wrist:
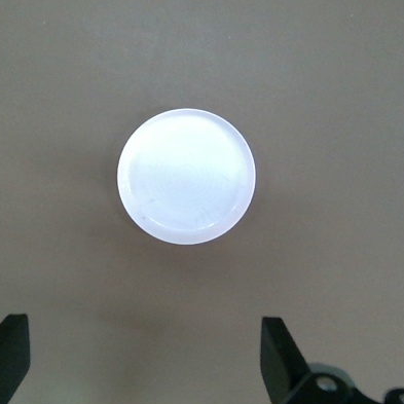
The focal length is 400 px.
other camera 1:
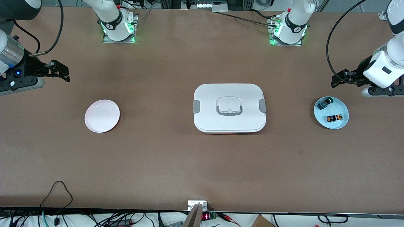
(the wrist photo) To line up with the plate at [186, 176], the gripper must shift right.
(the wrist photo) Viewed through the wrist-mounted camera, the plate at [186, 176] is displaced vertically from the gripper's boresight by 2 cm up.
